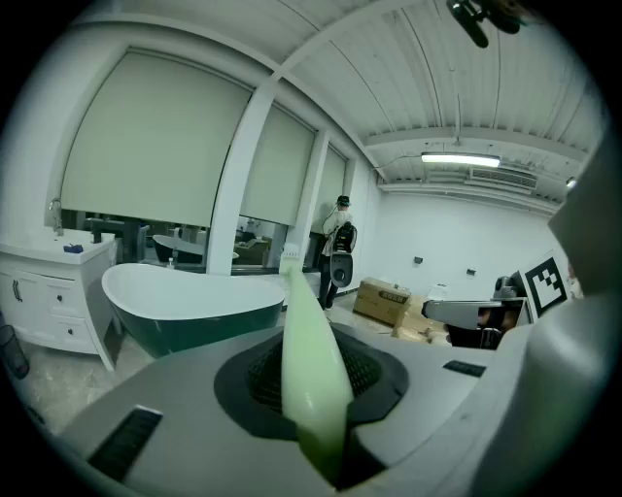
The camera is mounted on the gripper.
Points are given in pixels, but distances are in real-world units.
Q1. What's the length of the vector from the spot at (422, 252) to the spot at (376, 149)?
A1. 7.6 feet

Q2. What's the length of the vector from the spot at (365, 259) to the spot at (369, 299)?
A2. 4.2 feet

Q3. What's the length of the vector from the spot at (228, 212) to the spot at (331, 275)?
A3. 4.5 feet

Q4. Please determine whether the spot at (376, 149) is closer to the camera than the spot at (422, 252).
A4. yes

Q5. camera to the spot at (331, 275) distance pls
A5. 6.0 feet

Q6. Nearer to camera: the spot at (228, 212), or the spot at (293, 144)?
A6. the spot at (228, 212)

